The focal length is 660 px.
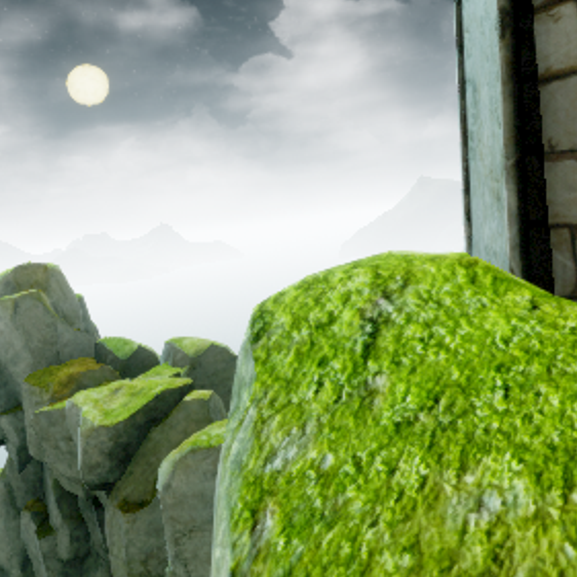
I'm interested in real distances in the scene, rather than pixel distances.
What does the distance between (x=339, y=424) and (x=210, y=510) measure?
13158 mm

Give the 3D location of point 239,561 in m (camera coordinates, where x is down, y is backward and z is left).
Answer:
(0.44, -1.17, 0.08)

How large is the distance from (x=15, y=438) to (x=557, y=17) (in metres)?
23.3

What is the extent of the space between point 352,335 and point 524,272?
76.1 inches

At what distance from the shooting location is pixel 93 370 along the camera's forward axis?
2178cm

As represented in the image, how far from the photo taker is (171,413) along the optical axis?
17.9m

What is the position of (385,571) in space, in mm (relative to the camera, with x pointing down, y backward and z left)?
(402, -1015, -140)

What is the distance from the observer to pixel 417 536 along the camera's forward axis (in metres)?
1.03

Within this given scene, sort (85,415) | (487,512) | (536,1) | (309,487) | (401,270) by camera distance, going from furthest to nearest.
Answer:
1. (85,415)
2. (536,1)
3. (401,270)
4. (309,487)
5. (487,512)

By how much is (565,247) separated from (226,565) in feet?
8.36

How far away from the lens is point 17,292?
2363 cm

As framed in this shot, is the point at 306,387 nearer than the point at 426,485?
No

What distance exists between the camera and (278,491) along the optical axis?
124 cm

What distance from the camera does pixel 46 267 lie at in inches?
959

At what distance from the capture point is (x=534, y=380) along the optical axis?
1.18 metres

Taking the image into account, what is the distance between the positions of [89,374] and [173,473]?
8.77 metres

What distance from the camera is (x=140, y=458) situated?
17.6 m

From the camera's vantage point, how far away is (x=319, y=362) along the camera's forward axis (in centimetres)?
149

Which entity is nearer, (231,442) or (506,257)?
(231,442)

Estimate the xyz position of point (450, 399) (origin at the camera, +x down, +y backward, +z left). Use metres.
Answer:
(0.19, -1.23, -0.30)

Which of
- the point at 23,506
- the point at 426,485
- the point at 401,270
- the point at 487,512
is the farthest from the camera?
the point at 23,506

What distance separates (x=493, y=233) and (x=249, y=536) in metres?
2.67
